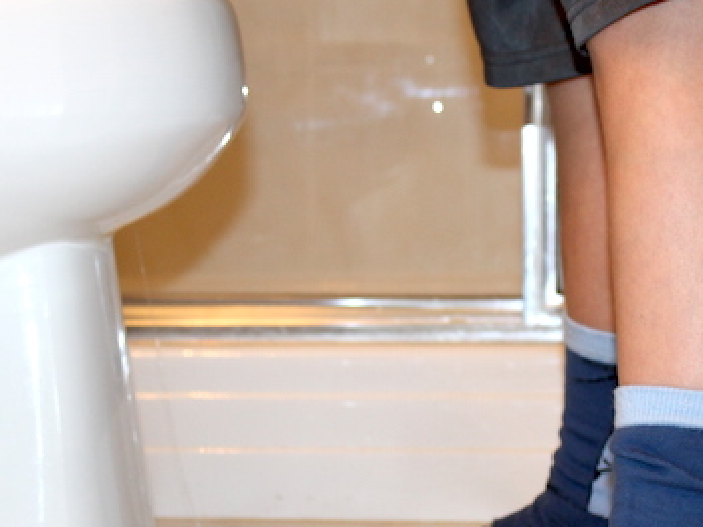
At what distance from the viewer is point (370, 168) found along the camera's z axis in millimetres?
2027

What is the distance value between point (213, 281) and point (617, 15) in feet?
4.29

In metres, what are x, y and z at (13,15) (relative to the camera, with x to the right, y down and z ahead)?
(-0.17, -0.13, 0.75)

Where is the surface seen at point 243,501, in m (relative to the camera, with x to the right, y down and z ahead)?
(-0.09, 0.21, 1.25)

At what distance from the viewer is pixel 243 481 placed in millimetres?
1250

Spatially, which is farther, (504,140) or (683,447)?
(504,140)

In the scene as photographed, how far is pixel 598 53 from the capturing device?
67 cm

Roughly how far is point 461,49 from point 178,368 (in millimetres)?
891

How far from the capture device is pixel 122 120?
0.76 meters

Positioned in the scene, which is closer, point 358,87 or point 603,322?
point 603,322

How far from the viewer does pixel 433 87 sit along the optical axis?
2023 mm

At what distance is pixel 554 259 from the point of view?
141cm

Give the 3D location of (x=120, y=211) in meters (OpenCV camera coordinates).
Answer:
(-0.13, -0.03, 0.82)

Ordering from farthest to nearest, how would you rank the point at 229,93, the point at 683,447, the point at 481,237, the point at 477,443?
the point at 481,237 > the point at 477,443 > the point at 229,93 > the point at 683,447

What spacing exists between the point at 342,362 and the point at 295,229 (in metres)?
0.73

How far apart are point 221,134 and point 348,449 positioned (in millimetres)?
485

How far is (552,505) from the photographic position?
917mm

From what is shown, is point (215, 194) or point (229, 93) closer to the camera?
point (229, 93)

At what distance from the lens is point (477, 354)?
49.6 inches

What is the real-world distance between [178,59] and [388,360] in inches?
21.1

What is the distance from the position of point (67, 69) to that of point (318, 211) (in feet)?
4.09

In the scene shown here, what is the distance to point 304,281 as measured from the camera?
194 cm

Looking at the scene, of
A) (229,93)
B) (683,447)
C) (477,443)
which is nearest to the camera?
(683,447)
